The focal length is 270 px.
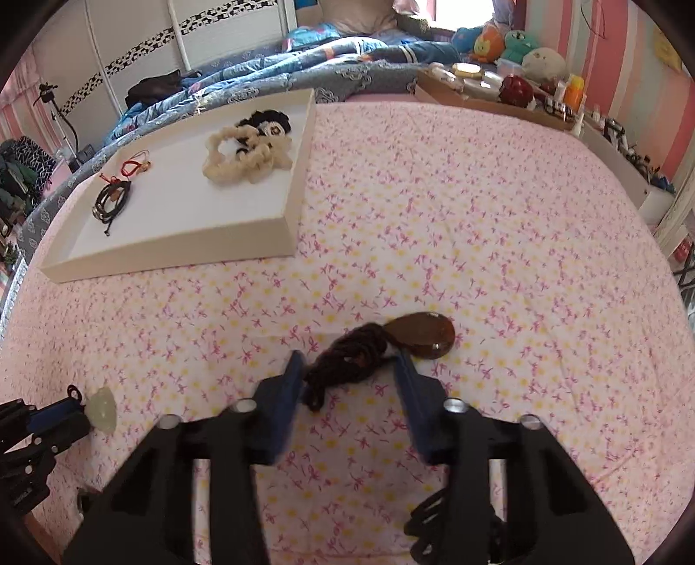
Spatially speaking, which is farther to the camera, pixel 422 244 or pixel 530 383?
pixel 422 244

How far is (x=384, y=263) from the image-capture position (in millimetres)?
160

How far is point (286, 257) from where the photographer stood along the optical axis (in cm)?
16.6

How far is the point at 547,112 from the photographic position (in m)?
0.361

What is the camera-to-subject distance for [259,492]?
0.313 ft

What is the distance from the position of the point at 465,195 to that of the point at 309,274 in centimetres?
13.7

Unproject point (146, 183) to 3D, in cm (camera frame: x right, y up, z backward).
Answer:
(-24.9, 12.6, -24.1)

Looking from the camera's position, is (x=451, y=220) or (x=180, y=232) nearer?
(x=180, y=232)

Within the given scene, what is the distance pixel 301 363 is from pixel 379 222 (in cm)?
10.9

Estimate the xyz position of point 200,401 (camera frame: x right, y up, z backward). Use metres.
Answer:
(-0.080, -0.063, -0.120)

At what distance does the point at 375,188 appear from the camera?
0.646ft

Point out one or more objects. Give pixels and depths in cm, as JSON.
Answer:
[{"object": "cluttered box", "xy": [477, 93], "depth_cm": 35.2}, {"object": "brown oval pendant", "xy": [424, 334], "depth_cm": 12.5}, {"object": "blue quilt", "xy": [278, 70], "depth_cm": 87.0}]

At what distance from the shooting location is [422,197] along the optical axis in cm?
18.9

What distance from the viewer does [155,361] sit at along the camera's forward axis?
0.430ft

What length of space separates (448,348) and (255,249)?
124 mm

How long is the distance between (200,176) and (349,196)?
0.162 m

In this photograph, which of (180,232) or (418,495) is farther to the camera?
(180,232)

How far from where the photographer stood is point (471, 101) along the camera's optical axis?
0.345m
